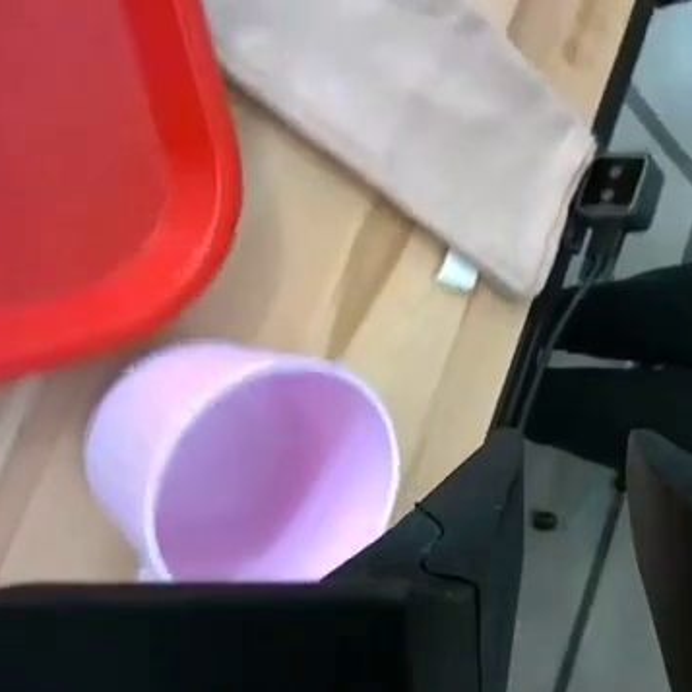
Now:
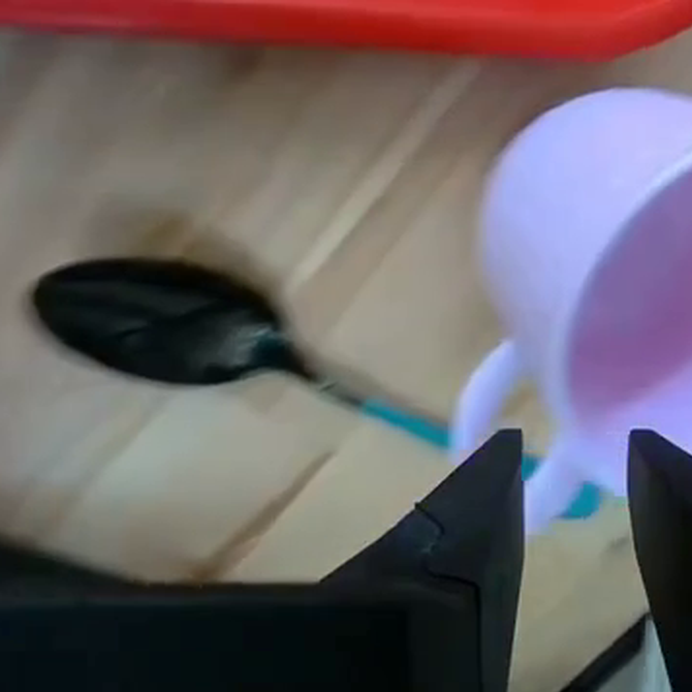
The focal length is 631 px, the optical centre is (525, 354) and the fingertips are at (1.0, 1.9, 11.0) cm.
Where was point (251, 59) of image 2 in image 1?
out of view
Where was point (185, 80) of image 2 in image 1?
out of view
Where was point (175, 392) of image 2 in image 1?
out of view
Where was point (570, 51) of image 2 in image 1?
[107, 344]
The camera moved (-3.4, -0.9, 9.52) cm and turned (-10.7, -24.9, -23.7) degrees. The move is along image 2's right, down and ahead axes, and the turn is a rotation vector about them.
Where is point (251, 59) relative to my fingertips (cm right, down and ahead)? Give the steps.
Same point in image 1: out of view, so can't triangulate
Depth by eye ≈ 16.2 cm
Right of the camera = (x − centre x) × depth / focal length = (251 − 525) × 16.2 / 631 = -7.0 cm
Down from the camera = (y − centre y) × depth / focal length = (59 − 354) × 16.2 / 631 = -7.6 cm
Offset = (right, down, depth) − fingertips = (-7.0, -7.6, 16.2) − (1.0, 1.9, 11.0) = (-8.0, -9.5, 5.2) cm
If I closed now, would that point be between the fingertips? no
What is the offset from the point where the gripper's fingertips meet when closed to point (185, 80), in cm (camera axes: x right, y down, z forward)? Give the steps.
Same point in image 1: out of view, so can't triangulate
Depth by eye ≈ 16.0 cm
Right of the camera ≈ -8.7 cm
Down from the camera ≈ -7.1 cm
Offset = (right, down, depth) − fingertips = (-8.7, -7.1, 16.0) − (1.0, 1.9, 11.0) = (-9.7, -9.0, 5.0) cm
If I closed now, would that point be between the fingertips? no
